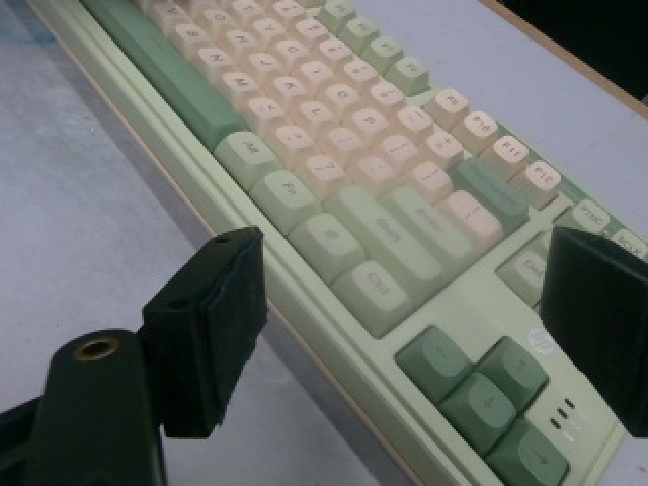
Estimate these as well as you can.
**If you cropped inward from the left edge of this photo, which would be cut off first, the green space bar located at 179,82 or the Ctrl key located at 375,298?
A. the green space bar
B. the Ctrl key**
A

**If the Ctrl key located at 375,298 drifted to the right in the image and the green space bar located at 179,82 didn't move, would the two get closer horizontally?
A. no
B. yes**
A

